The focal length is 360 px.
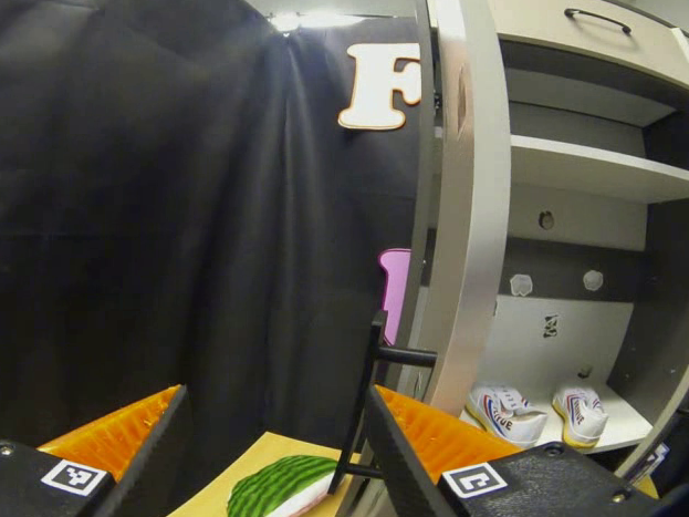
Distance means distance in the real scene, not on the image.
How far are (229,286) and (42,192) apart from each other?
0.450m

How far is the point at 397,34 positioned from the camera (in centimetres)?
74.9

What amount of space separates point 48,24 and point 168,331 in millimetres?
628

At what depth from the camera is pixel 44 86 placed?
289mm

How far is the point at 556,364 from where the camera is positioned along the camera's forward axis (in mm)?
610

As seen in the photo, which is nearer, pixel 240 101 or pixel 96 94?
pixel 96 94

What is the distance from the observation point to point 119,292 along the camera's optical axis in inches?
18.77

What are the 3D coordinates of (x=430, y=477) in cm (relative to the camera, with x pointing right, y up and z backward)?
(2.8, -7.2, -8.3)

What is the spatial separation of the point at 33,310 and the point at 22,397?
157mm

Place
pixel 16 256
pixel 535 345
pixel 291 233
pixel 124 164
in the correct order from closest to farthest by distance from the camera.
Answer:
pixel 16 256 < pixel 124 164 < pixel 535 345 < pixel 291 233

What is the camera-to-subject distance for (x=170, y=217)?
1.827 feet

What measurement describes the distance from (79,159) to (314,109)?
2.004 ft

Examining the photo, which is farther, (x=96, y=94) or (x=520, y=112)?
(x=520, y=112)

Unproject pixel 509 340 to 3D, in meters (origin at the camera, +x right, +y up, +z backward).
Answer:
(0.331, -0.185, -0.633)

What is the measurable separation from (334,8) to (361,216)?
0.703 m

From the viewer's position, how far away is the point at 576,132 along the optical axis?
0.556 metres

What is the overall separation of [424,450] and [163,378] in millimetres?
619

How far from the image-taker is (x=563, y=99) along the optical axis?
503mm

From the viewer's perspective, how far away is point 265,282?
2.747 feet

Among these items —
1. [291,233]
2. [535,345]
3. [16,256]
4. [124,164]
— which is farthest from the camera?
[291,233]

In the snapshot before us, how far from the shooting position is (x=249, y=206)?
753 mm

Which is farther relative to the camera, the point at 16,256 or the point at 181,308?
the point at 181,308

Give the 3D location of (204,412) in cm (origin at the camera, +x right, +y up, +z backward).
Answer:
(-29.4, -39.6, -67.4)
